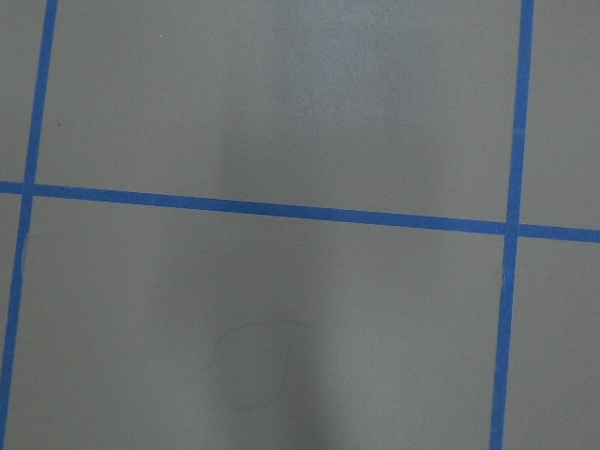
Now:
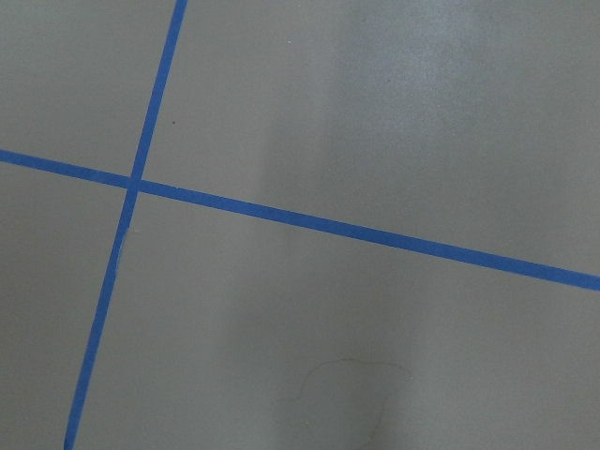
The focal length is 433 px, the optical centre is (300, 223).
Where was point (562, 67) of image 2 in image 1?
[408, 36]
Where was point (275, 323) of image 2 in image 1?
[181, 302]
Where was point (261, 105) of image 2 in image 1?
[141, 99]
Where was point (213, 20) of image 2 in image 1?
[85, 21]
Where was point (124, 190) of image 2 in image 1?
[19, 196]
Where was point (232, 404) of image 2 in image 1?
[150, 382]
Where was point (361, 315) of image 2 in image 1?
[258, 282]
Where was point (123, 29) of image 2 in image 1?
out of view
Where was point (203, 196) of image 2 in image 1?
[98, 192]
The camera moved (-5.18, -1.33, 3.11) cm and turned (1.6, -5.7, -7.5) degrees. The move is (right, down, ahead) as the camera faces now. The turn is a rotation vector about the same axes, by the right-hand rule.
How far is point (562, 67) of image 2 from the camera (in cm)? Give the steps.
In image 1: (408, 36)
Lens distortion: small
Corrected for the turn = (408, 36) rotated by (-1.6, 5.7, 7.5) degrees = (477, 63)
Shift in x = 477 − 562 = -85 px
Pixels from centre = 477 − 300 = 177 px
Depth = (focal length × move right − pixels from centre × move ahead) ÷ shift = (433 × (-5.18) − 177 × 3.11) ÷ (-85) = (-2242.94 − 550.47) ÷ (-85) = -2793.41 ÷ (-85) = 32.9 cm
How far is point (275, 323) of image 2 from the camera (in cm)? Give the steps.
In image 1: (181, 302)
Lens distortion: small
Corrected for the turn = (181, 302) rotated by (-1.6, 5.7, 7.5) degrees = (216, 299)
Shift in x = 216 − 275 = -59 px
Pixels from centre = 216 − 300 = -84 px
Depth = (focal length × move right − pixels from centre × move ahead) ÷ shift = (433 × (-5.18) − (-84) × 3.11) ÷ (-59) = (-2242.94 − (-261.24)) ÷ (-59) = -1981.7 ÷ (-59) = 33.6 cm
